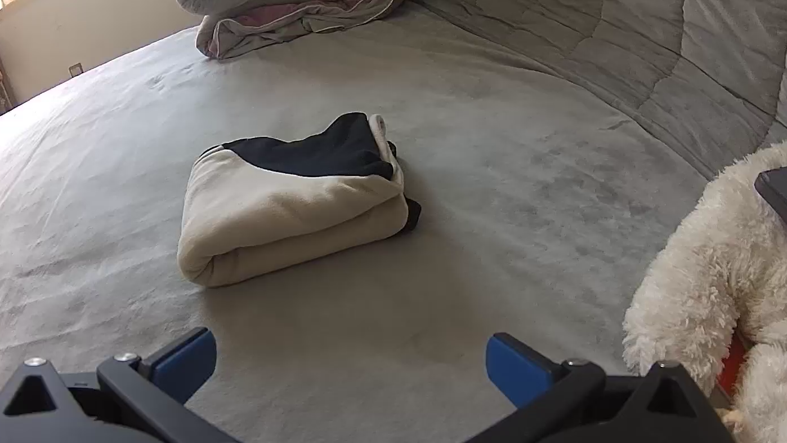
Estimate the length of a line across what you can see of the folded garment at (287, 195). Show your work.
True span: about 18.6 cm
Endpoints: (181, 227), (399, 163)
Span in pixels = sqrt((399 - 181)^2 + (227 - 163)^2) = 227 px
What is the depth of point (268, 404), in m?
0.245
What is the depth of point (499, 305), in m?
0.267
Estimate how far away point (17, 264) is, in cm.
40.8
